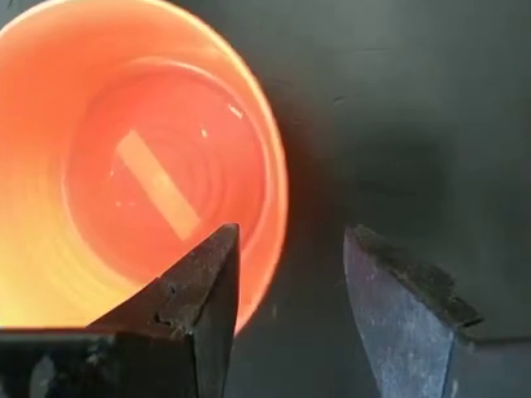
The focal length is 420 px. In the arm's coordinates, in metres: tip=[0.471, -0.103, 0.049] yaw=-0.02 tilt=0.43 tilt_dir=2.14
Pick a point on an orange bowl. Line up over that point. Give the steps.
Orange bowl: pixel (115, 157)
Where the gripper would land: (313, 222)
Error right in the picture: about -0.073 m
Error up in the picture: about 0.024 m
Picture right, in the arm's axes = (cos(yaw), sin(yaw)) = (cos(-0.02), sin(-0.02)) = (1.000, -0.020)
Picture up, in the arm's axes = (-sin(yaw), cos(yaw)) = (0.020, 1.000)
Move = error right * picture right + error up * picture up = -0.073 * (1.000, -0.020) + 0.024 * (0.020, 1.000) = (-0.073, 0.025) m
New position = tip + move = (0.471, -0.103) + (-0.073, 0.025) = (0.398, -0.078) m
Distance to move = sqrt((-0.073)^2 + 0.025^2) = 0.077 m
Lined up to begin with (within 0.02 m)? 0.077 >= 0.02, so no
